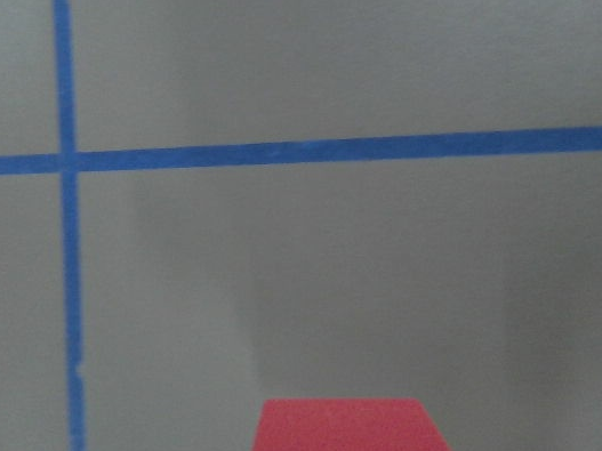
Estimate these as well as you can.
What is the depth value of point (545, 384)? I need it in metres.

about 0.213 metres

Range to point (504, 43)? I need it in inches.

about 8.5 inches

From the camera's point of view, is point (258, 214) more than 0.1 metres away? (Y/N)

Y

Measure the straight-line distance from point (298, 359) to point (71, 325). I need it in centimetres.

about 11.9 centimetres

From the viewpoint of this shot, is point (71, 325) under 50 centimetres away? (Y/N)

Y

